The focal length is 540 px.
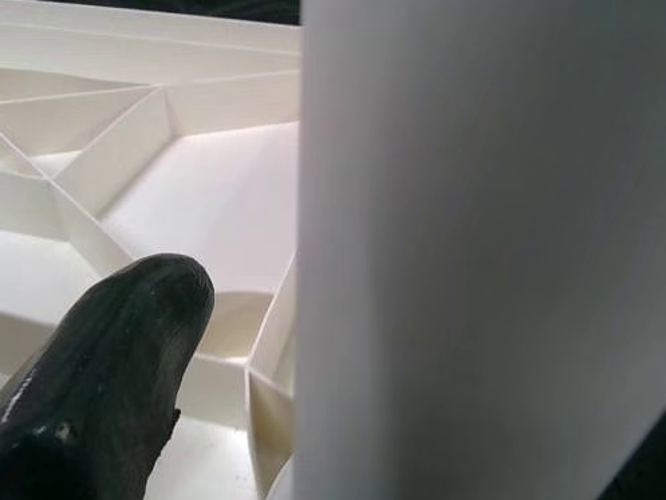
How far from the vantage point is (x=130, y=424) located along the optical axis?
0.07 meters

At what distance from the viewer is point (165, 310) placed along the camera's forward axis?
0.244 feet

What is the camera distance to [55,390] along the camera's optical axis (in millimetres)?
59

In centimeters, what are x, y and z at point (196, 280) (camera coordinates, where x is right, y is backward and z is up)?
(-2.2, -8.9, -0.5)

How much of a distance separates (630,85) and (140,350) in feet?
0.26

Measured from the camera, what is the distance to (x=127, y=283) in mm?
76

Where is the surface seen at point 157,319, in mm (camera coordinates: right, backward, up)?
(-23, -73, -9)

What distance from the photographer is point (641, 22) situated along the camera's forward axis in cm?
7.9

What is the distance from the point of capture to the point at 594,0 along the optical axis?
8.1cm

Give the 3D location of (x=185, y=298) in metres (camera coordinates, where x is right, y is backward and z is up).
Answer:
(-0.022, -0.080, -0.007)

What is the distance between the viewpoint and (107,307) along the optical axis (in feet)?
0.23

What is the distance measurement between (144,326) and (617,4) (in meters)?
0.08

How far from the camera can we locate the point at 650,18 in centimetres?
7.8

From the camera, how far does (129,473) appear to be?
64 mm

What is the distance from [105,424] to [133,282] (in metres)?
0.02
